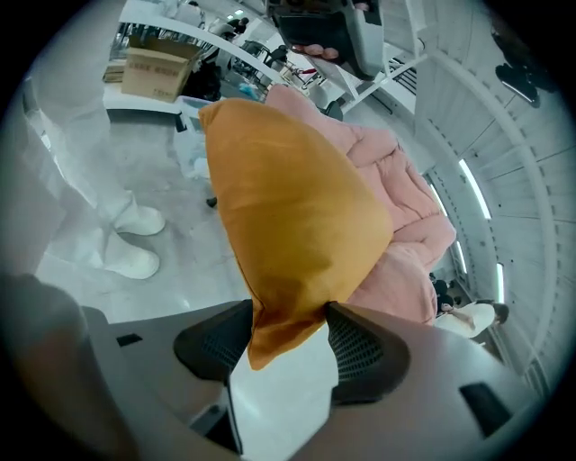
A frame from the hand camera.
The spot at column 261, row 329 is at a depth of 8 cm.
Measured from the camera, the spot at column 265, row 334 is 8 cm away.
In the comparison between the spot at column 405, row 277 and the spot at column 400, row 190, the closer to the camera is the spot at column 405, row 277.
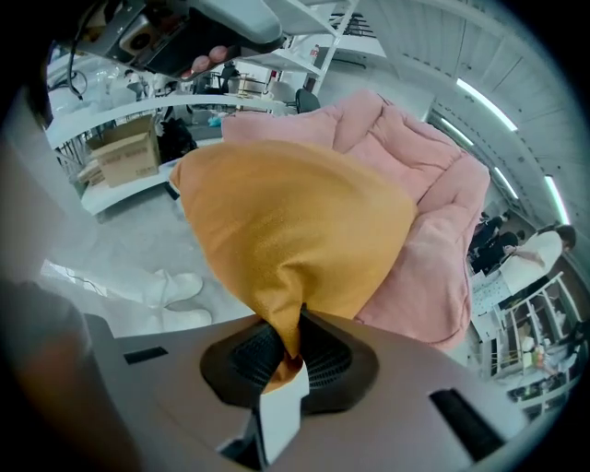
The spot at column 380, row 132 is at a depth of 44 cm.
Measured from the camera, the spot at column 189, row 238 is 68 cm away.
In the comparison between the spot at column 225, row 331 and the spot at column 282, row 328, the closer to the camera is the spot at column 225, row 331.
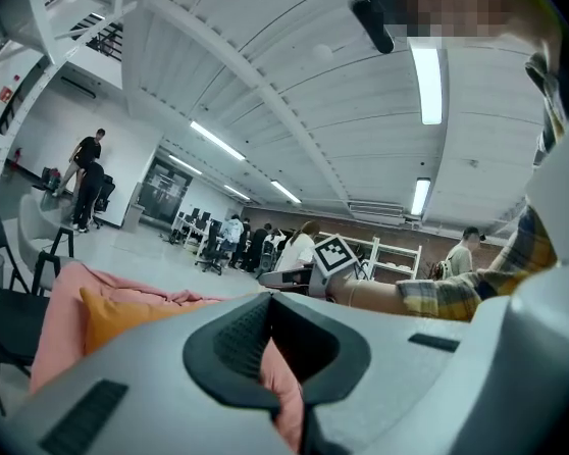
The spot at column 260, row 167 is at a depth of 391 cm.
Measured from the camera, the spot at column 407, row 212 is 330 cm away.
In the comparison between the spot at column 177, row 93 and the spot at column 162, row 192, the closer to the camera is the spot at column 177, row 93.
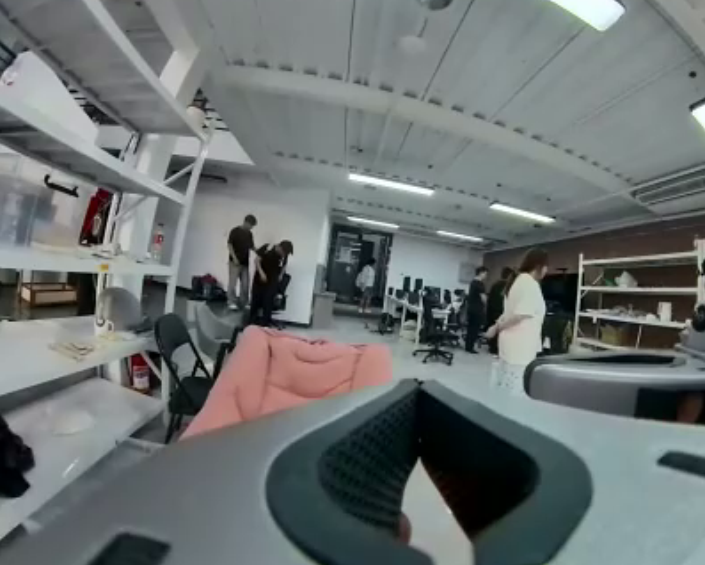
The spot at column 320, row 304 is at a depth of 570 cm.
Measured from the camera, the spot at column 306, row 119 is 298 cm away.
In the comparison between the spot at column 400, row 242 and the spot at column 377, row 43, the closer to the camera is the spot at column 377, row 43.
